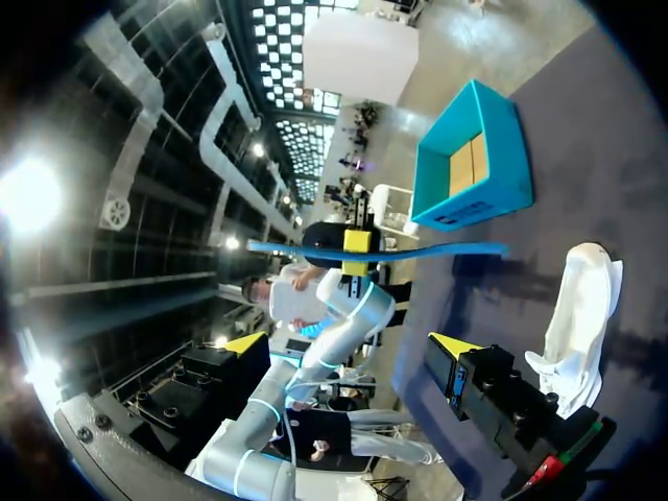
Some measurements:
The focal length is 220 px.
<question>Tell me whether the surface at [392, 74] is closer to the camera than the surface at [323, 123].</question>
<answer>yes</answer>
<question>Checking: how far is the surface at [397, 99] from my camera right now in m?</question>
<answer>The depth is 4.82 metres.</answer>
<question>Less than 14 metres between the lens and the surface at [243, 214]?</question>
<answer>yes</answer>
<question>Taking depth into account, what's the distance between the surface at [397, 99] and the surface at [392, 74] in m?</question>
<answer>Roughly 0.90 metres in a straight line.</answer>
<question>please estimate depth for the surface at [450, 182]
Answer in m.</question>
<answer>Estimated at 0.68 metres.</answer>
